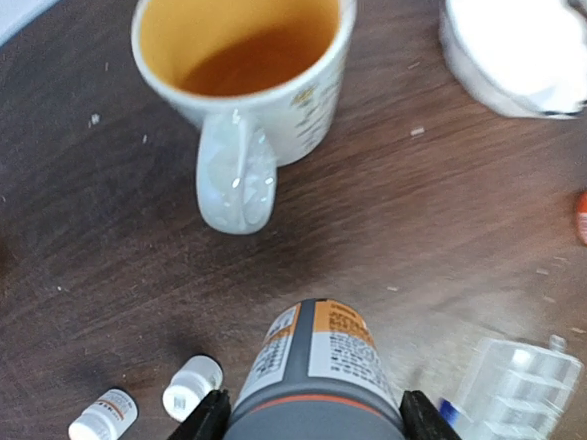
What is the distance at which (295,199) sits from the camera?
0.228m

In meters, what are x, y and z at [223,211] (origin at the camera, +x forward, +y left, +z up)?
(0.131, 0.028, 0.003)

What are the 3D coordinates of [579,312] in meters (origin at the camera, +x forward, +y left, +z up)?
(0.213, -0.250, -0.078)

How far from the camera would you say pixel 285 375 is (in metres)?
0.081

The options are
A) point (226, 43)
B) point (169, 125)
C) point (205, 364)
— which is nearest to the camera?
point (226, 43)

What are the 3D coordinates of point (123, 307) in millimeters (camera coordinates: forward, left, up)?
(231, 132, -66)

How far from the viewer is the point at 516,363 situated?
212mm

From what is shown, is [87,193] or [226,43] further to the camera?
[87,193]

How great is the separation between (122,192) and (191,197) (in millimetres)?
58

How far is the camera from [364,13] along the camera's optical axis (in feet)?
0.759

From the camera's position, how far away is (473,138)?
0.223 meters

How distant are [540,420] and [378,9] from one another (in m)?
0.375

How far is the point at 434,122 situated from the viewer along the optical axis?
0.225 m

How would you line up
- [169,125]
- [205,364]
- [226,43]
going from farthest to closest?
[169,125]
[205,364]
[226,43]

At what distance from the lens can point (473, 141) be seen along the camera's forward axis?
0.733 ft

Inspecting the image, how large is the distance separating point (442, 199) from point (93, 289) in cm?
27.5

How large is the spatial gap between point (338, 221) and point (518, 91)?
157 mm

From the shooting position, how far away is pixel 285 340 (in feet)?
0.350

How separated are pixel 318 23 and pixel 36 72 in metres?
0.287

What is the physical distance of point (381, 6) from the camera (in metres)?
0.231

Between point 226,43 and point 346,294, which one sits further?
point 346,294

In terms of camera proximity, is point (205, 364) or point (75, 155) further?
point (75, 155)

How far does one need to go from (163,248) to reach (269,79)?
0.469 feet
